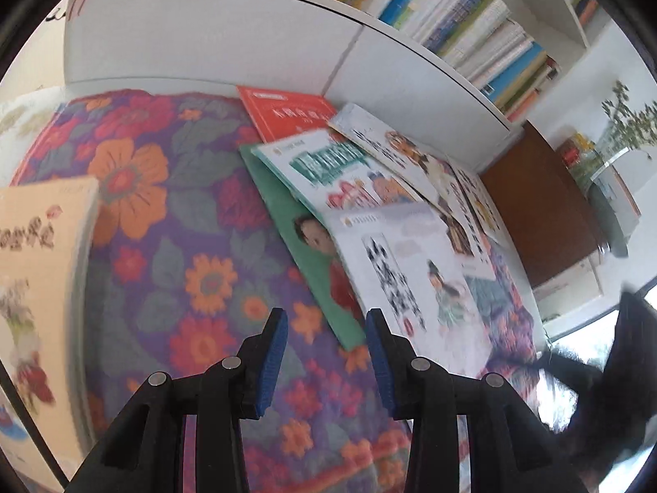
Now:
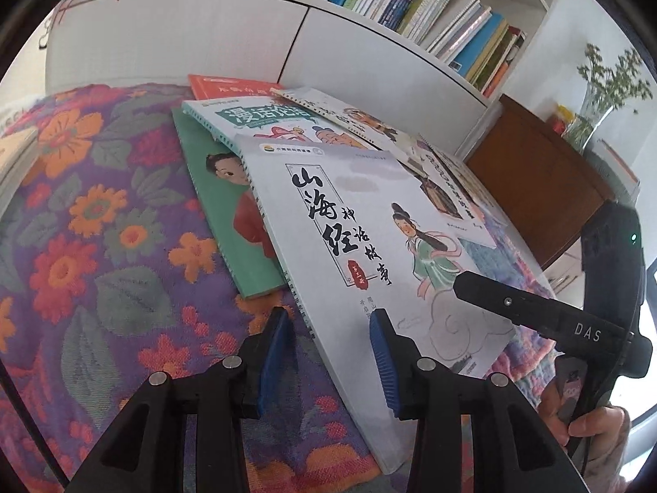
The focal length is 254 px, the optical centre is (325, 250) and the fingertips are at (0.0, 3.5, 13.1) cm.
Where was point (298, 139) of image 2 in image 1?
[362, 197]
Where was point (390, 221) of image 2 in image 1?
[427, 279]
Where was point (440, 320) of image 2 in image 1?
[450, 350]
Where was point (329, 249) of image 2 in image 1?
[394, 312]
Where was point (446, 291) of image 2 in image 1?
[455, 329]
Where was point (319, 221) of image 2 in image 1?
[387, 291]
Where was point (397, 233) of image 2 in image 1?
[430, 289]
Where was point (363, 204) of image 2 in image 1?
[411, 267]
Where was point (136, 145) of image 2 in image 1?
[218, 199]
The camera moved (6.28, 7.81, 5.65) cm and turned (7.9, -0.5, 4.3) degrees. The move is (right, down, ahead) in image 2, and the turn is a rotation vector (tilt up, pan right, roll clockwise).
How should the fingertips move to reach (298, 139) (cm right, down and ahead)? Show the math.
In image 1: (362, 197)
Lens distortion: too large to triangulate
Depth ≈ 21.9 cm
Right of the camera ≈ -2.5 cm
Down from the camera ≈ -10.3 cm
Offset = (right, down, depth) - fingertips = (-2.5, -10.3, 21.9) - (0.0, 3.5, 13.1) = (-2.5, -13.8, 8.8) cm
Between the fingers? no
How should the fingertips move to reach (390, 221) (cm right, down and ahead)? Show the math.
In image 1: (427, 279)
Lens distortion: small
Without the rotation = (427, 279) rotated by (-7.9, 0.5, -4.3) degrees = (435, 307)
Parallax in y = 307 - 221 = 86 px
Pixels from centre = 307 - 250 = 57 px
Depth = (focal length × move down - pixels from centre × move ahead) / parallax = (254 × 7.81 - 57 × 5.65) / 86 = (1983.74 - 322.05) / 86 = 1661.69 / 86 = 19.3 cm
Right of the camera ≈ 5.1 cm
Down from the camera ≈ -2.2 cm
Offset = (right, down, depth) - fingertips = (5.1, -2.2, 19.3) - (0.0, 3.5, 13.1) = (5.1, -5.7, 6.2) cm
Between the fingers? no
